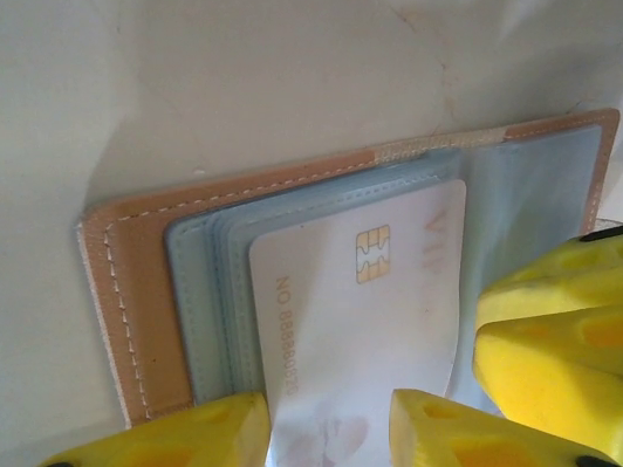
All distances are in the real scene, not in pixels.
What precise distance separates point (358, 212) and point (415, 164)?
0.069ft

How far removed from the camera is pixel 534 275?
12.7cm

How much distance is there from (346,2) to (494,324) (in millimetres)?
76

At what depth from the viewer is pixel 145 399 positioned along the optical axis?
8.5 centimetres

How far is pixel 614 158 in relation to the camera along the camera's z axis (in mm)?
177

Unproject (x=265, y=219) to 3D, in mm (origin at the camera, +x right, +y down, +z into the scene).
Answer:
(-8, -2, 82)

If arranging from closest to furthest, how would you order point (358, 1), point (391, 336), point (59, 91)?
point (59, 91) → point (358, 1) → point (391, 336)

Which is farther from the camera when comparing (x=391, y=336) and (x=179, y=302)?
(x=391, y=336)

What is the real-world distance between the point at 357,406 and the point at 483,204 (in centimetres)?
6.1

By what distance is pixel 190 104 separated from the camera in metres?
0.076

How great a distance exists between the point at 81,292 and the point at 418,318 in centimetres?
7.8

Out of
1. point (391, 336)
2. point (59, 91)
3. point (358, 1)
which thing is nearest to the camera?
point (59, 91)

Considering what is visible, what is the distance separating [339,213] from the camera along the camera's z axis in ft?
0.295

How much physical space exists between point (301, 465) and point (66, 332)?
0.062 meters

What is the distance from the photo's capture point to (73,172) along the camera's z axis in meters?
0.069

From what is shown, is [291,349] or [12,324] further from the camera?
[291,349]

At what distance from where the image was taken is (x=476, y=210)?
4.70 inches

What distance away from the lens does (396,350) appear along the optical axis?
0.115m

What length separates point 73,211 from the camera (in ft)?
0.232

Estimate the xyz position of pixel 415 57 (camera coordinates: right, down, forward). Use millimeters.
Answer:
(23, -38, 101)

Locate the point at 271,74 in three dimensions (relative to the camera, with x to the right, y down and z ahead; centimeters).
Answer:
(-0.7, -2.8, 8.2)

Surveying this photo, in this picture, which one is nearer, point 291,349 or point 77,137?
point 77,137
